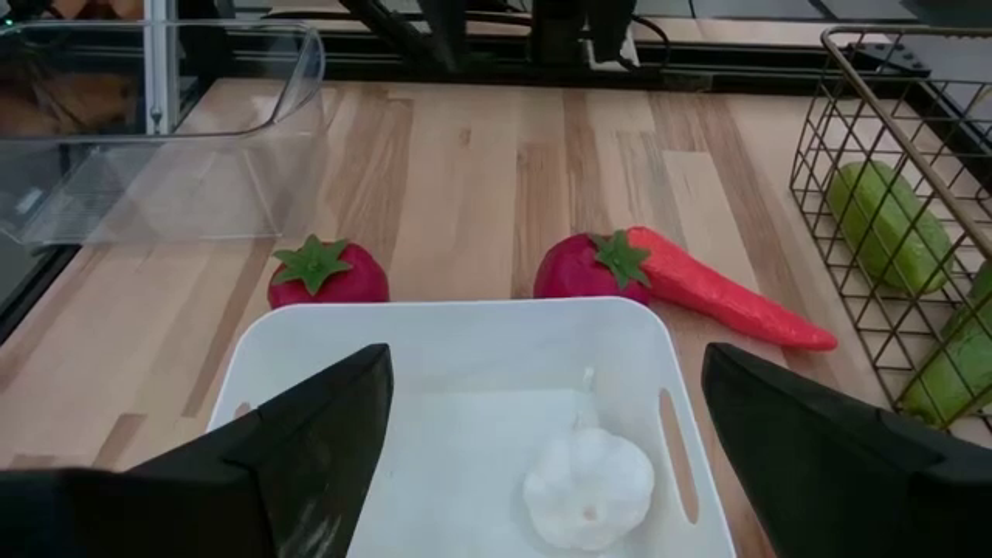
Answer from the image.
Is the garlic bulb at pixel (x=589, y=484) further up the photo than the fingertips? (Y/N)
N.
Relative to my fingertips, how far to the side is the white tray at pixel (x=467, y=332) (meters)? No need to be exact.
Around 0.03 meters to the left.
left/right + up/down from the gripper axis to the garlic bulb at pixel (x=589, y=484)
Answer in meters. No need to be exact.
The gripper should go 0.03 meters to the right and 0.10 meters down.
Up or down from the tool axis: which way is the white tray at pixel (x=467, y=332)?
In the gripper's frame, pointing straight at the white tray at pixel (x=467, y=332) requires the gripper to move down.
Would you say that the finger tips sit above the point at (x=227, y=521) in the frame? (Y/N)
Y.
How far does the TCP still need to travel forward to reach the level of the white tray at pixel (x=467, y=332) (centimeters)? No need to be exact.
14 centimeters from the fingertips.
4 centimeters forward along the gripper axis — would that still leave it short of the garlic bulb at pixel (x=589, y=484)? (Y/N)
Y
